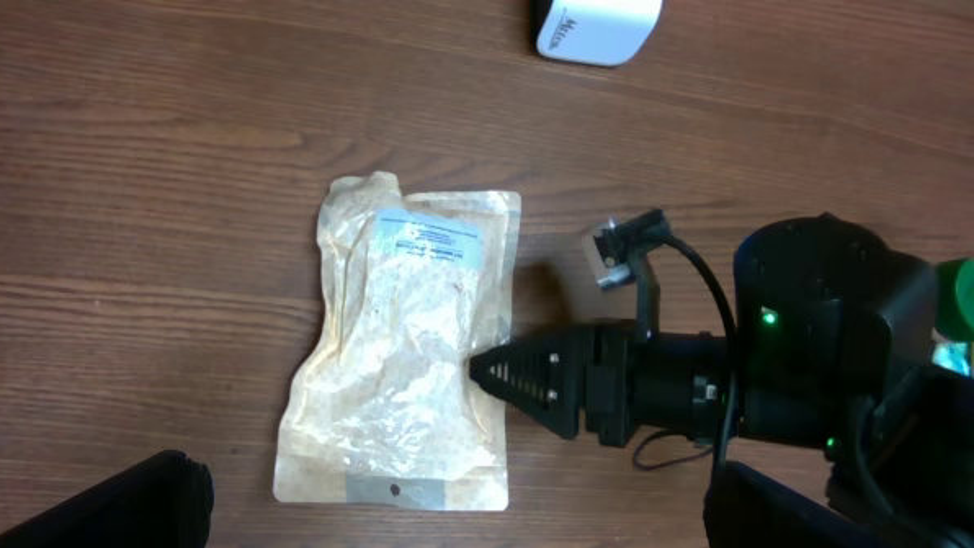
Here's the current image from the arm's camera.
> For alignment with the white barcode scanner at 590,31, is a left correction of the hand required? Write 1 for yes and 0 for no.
0
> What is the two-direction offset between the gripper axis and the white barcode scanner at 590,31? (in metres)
0.108 m to the right / 0.076 m up
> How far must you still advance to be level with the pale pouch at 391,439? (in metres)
Approximately 0.198 m
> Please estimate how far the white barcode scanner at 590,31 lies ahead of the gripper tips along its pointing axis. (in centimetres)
Approximately 39.5 cm
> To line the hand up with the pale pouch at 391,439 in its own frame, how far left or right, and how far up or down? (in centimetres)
4.0 cm to the left / 16.4 cm down
